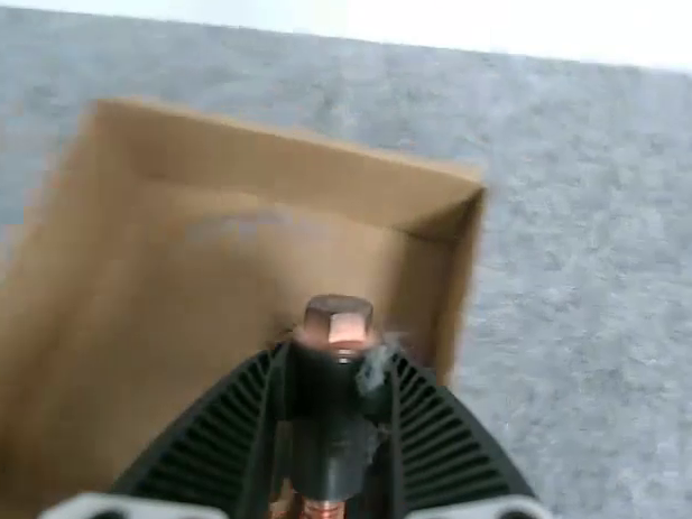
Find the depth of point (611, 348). About 20.1cm
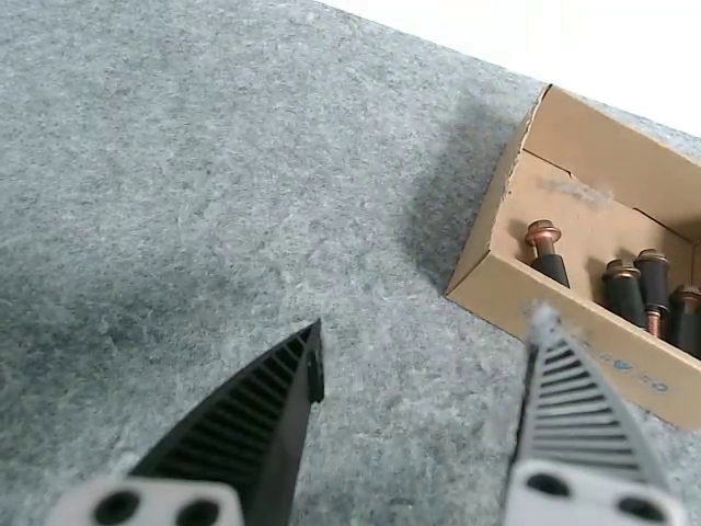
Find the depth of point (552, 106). About 31.5cm
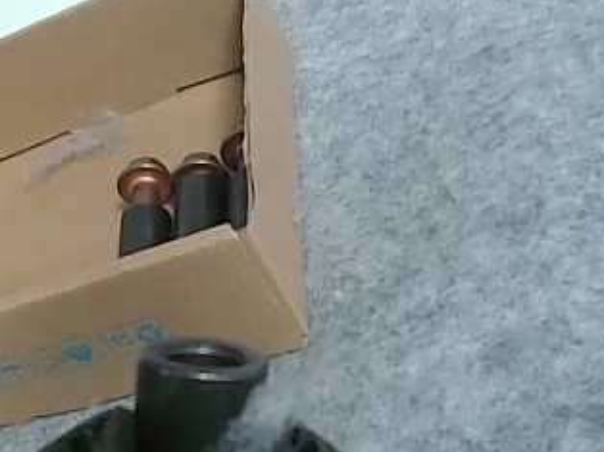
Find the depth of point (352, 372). About 22.4cm
